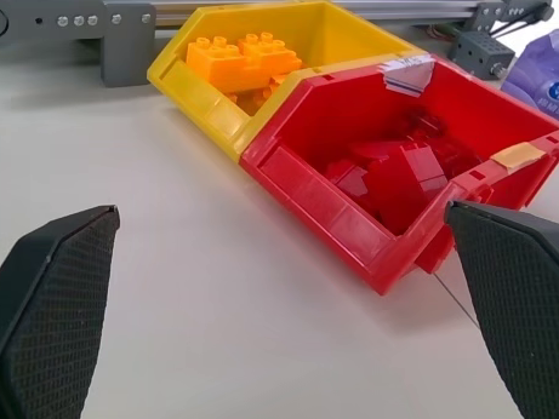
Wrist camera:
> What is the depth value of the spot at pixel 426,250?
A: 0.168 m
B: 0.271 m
B
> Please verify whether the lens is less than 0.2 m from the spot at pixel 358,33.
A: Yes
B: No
B
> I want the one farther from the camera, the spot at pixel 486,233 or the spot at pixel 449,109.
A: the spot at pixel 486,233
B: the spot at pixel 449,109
B
